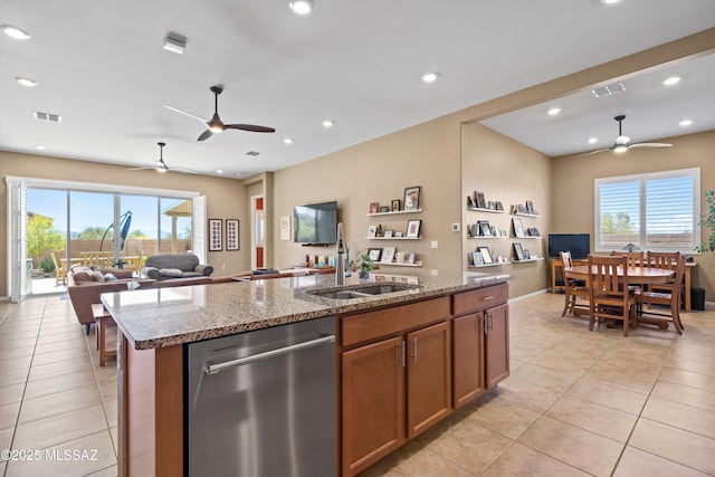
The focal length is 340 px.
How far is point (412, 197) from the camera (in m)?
5.320
